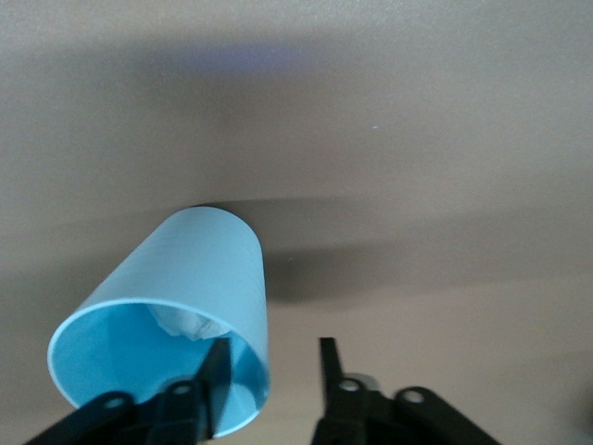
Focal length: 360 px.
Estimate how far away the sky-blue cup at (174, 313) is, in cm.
12.4
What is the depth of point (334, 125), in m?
0.16
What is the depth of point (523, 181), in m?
0.18
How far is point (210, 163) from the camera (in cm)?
17.2
